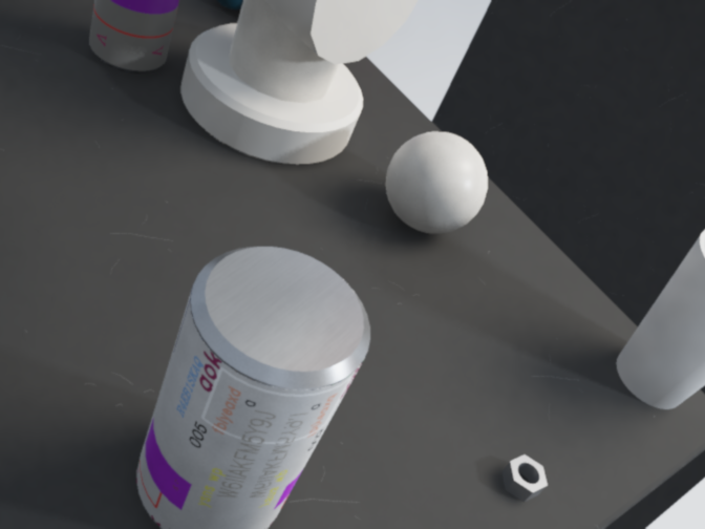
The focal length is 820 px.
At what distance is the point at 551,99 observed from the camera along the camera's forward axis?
97.7 centimetres

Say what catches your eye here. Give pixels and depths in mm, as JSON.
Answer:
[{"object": "ball", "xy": [436, 183], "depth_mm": 505}, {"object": "nut", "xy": [527, 470], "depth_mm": 430}, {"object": "can", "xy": [249, 388], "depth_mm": 270}]

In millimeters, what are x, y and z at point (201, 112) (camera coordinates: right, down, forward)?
(-99, -100, 540)

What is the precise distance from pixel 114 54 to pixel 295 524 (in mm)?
344

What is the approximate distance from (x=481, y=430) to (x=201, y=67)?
29.1 centimetres

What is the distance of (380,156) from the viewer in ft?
1.964

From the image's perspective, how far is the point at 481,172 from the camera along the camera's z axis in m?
0.518

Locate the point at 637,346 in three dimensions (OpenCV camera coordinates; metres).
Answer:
(0.175, 0.051, 0.501)

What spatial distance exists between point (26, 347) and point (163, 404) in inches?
4.33

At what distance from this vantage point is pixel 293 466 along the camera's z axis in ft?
1.030

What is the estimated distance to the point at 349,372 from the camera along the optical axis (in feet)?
0.925

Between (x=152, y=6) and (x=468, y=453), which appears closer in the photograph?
(x=468, y=453)

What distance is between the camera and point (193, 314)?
0.908 ft

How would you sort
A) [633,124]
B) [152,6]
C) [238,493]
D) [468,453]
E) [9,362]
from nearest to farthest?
[238,493] < [9,362] < [468,453] < [152,6] < [633,124]

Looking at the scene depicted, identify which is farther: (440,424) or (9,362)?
(440,424)

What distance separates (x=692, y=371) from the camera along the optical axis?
0.477 metres

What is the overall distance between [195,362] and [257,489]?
0.065 metres

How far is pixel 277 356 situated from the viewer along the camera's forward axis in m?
0.271
